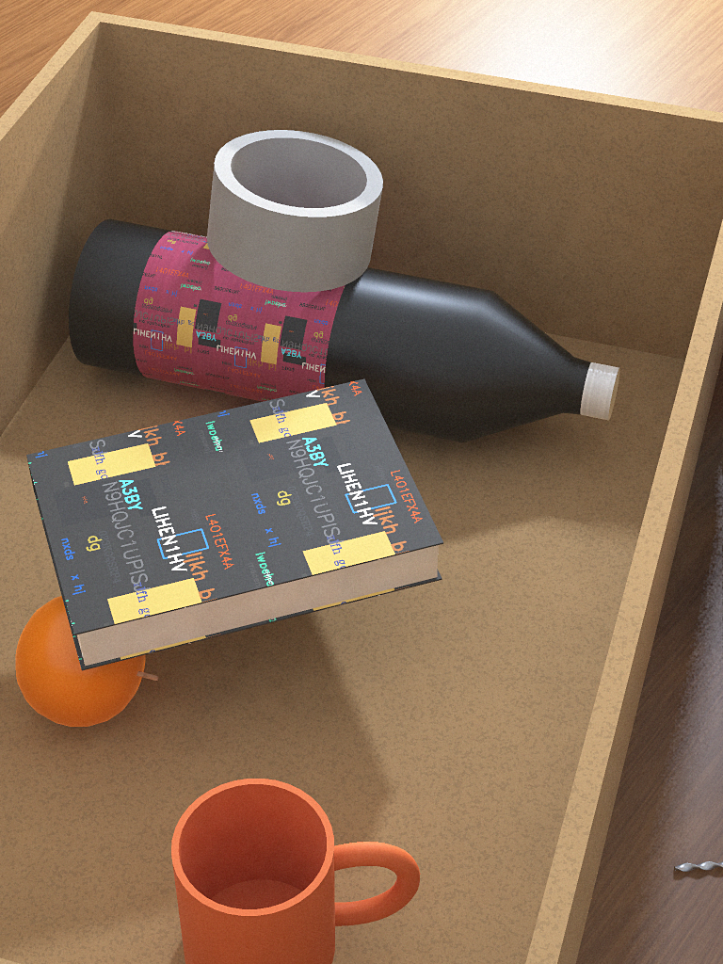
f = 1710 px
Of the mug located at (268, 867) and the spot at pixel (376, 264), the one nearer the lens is the mug located at (268, 867).
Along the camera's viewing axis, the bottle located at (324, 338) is 94.7 cm out.
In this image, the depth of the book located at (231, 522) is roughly 81.3 cm.
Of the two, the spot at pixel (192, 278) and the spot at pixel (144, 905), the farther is the spot at pixel (192, 278).
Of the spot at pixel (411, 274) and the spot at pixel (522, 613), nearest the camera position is the spot at pixel (522, 613).
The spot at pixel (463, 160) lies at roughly 99.8 cm from the camera.
